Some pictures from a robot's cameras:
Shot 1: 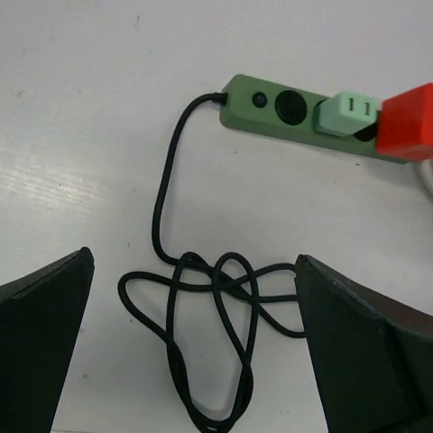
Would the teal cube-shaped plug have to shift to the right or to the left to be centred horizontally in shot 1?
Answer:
left
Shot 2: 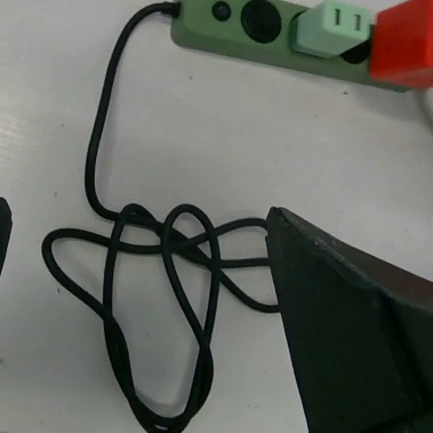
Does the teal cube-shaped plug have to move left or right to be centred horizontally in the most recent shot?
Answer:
left
